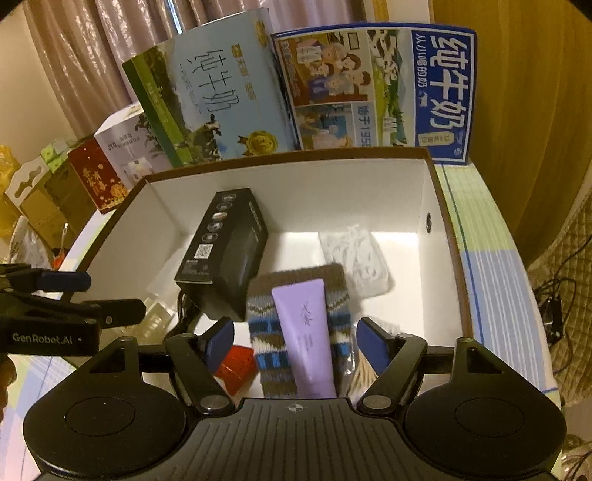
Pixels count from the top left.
Prompt: depth of the spot at pixel (255, 43)
A: 0.266 m
B: 0.132 m
C: 0.539 m
Response: A

Prompt: Give the depth of the spot at pixel (437, 194) relative to the camera.
A: 0.114 m
B: 0.340 m
C: 0.197 m
D: 0.588 m
Response: C

Prompt: Which one is farther, camera-wise: the spot at pixel (407, 85) or the spot at pixel (515, 324)?
A: the spot at pixel (407, 85)
B: the spot at pixel (515, 324)
Response: A

Prompt: Is the spot at pixel (364, 208) or the spot at pixel (212, 150) the nearer one?
A: the spot at pixel (364, 208)
B: the spot at pixel (212, 150)
Response: A

Prompt: Would you say the spot at pixel (263, 174) lies more than 0.4 m from where the camera is?
A: Yes
B: No
Response: B

Prompt: Distance, the spot at pixel (407, 85) to the spot at pixel (437, 194)?
A: 0.222 m
B: 0.417 m
Response: A

